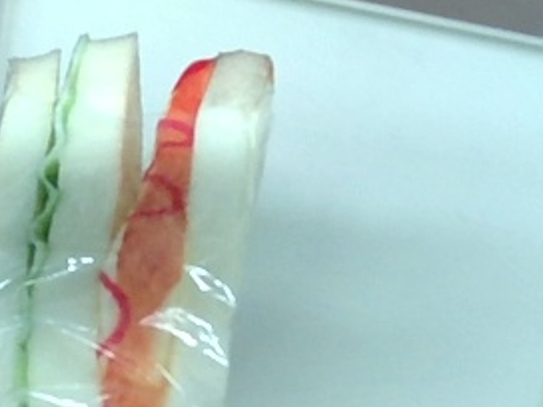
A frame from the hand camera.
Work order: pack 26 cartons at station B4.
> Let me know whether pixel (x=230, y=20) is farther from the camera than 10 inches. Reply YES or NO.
YES
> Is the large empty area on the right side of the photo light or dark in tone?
The large empty area on the right is light in tone.
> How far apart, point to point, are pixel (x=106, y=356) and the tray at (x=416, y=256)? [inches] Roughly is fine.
15 inches
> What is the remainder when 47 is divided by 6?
The remainder is 5.
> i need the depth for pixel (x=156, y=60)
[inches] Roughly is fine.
16 inches
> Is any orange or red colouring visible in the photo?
Yes, orange and red colouring is visible.
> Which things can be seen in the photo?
Sandwiches, clear wrapping, a flat surface
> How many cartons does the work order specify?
The work order specifies 26 cartons.
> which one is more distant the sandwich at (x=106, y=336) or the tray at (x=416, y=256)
the tray
